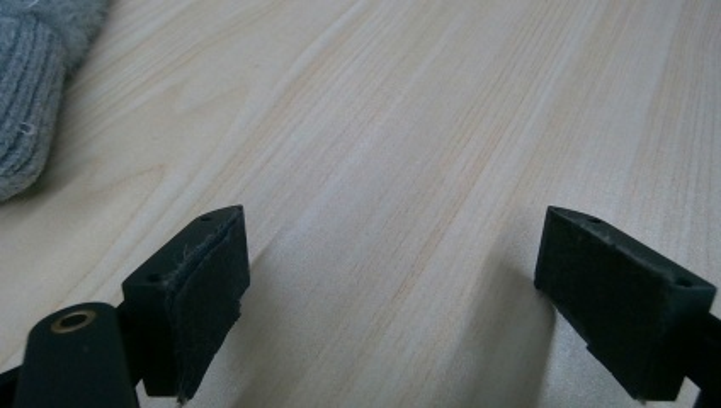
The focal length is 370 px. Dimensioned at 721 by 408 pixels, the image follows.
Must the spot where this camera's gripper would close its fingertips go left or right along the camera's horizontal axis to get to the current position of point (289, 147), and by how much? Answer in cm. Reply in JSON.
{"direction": "left", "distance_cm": 3.4}

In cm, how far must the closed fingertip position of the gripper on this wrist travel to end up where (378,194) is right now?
1.2

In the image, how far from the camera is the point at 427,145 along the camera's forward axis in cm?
12.7

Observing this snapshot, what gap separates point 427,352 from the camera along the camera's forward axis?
97mm

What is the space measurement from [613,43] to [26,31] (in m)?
0.213

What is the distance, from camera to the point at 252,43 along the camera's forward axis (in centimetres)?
14.9

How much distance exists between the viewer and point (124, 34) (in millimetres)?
151

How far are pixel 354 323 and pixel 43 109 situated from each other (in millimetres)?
116

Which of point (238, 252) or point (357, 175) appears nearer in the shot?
point (238, 252)

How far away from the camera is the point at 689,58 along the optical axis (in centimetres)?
14.7

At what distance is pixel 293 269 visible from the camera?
0.349ft

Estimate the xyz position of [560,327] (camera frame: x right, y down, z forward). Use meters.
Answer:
(0.054, 0.034, 0.100)

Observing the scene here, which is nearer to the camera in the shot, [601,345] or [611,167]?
[601,345]

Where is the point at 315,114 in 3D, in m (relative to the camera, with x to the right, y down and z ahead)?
(-0.016, -0.032, 0.132)

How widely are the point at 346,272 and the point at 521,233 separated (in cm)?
5.5

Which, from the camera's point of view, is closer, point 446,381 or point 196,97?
point 446,381

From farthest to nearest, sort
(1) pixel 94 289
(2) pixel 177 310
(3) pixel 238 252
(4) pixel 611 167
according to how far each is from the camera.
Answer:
(4) pixel 611 167, (1) pixel 94 289, (3) pixel 238 252, (2) pixel 177 310

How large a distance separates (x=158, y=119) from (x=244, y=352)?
8.7 cm

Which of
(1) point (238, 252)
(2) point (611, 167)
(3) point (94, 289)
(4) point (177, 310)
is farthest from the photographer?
(2) point (611, 167)

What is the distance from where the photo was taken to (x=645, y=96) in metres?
0.138

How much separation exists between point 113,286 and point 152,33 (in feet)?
0.352

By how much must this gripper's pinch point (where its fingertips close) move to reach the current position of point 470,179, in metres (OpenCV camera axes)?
(0.026, -0.016, 0.007)

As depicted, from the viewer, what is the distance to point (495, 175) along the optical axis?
0.398 feet

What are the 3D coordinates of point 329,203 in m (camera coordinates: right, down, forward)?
(-0.010, 0.000, 0.116)

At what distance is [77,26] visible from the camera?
13.6 centimetres

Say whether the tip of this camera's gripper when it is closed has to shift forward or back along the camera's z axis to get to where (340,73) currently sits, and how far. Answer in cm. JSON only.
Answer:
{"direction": "forward", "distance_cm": 2.8}

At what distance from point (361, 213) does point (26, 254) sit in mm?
99
